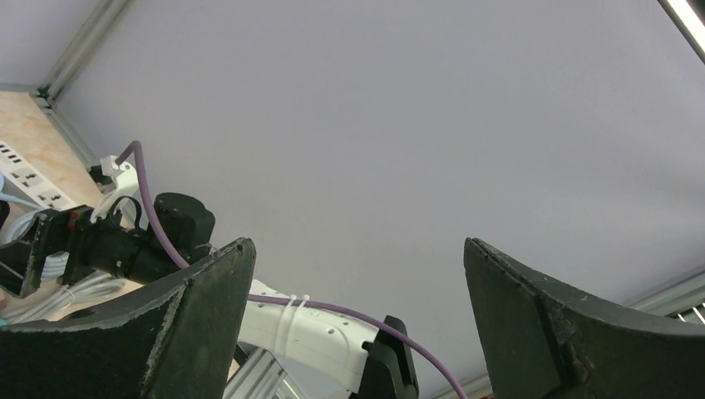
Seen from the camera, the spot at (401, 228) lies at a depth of 67 cm.
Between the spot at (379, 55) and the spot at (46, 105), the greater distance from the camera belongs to the spot at (46, 105).
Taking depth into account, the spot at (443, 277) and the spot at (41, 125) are 84 cm apart.
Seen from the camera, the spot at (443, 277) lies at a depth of 67 cm.
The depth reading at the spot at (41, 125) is 70 cm.
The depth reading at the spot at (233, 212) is 75 cm.
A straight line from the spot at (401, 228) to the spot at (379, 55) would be 31 cm long.
